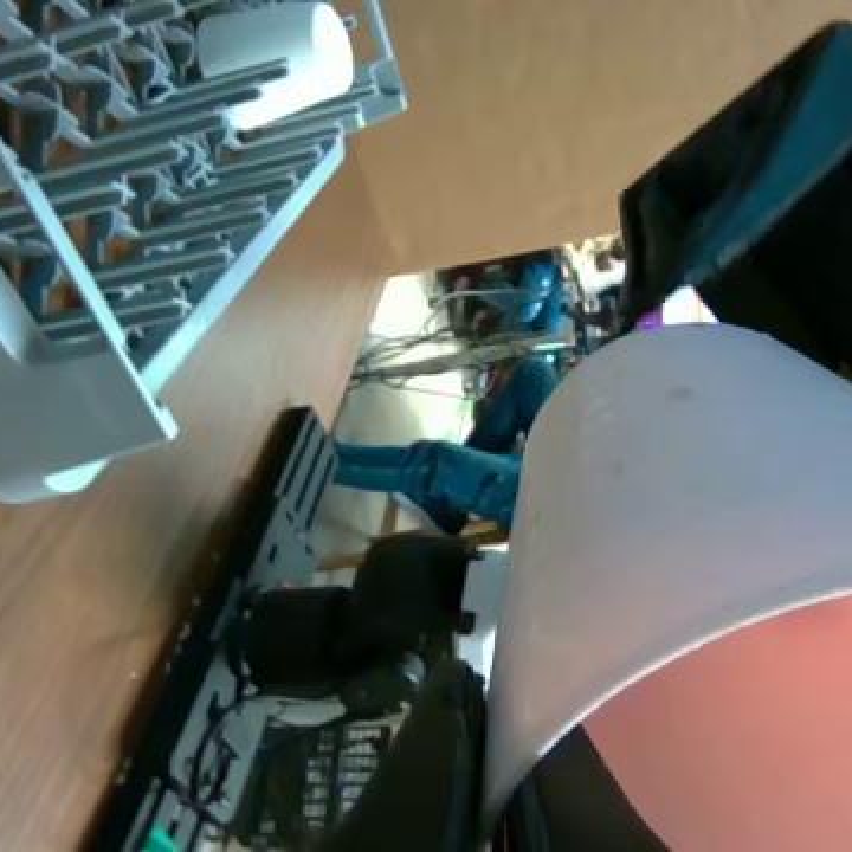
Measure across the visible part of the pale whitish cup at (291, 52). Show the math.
Real span ≈ 8.4 cm
Edge pixels: (225, 75), (347, 34)
Apparent span = √((347 - 225)² + (75 - 34)²) = 129 px
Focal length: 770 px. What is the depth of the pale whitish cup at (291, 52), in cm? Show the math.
Depth = focal length × real span / apparent span = 770 × 8.4 / 129 = 50.1 cm
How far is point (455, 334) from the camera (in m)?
3.09
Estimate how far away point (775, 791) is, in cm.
10.9
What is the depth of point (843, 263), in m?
0.18
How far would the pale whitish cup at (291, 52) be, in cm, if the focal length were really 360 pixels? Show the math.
Depth = focal length × real span / apparent span = 360 × 8.4 / 129 = 23.4 cm
